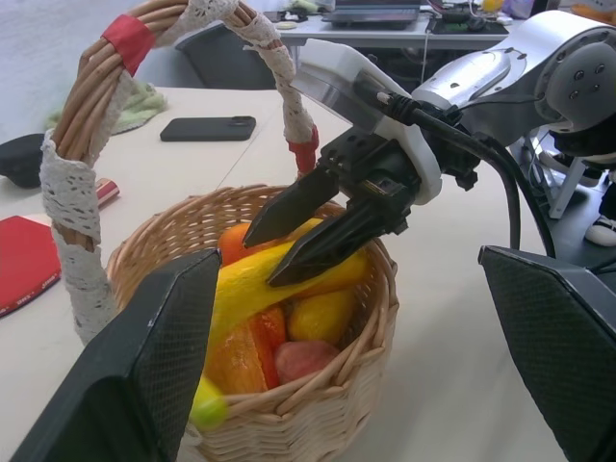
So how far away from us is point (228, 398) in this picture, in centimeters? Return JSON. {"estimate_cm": 16}
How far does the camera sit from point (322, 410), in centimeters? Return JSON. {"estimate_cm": 17}
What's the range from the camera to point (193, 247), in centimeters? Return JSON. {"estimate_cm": 30}
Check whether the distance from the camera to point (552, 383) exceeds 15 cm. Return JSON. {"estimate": false}
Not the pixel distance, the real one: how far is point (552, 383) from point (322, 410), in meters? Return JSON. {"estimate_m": 0.12}
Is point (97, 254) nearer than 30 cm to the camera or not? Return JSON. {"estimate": true}
